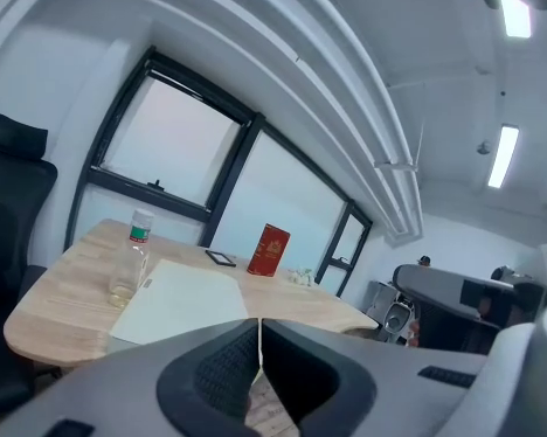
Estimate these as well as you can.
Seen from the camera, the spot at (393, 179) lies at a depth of 1.7 m.
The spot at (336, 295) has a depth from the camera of 2.8 m.
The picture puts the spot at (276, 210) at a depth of 1.6 m.
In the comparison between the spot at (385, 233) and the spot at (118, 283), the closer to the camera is the spot at (118, 283).
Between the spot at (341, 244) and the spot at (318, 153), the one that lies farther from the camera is the spot at (341, 244).
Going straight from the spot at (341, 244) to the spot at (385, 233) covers 1.1 m.
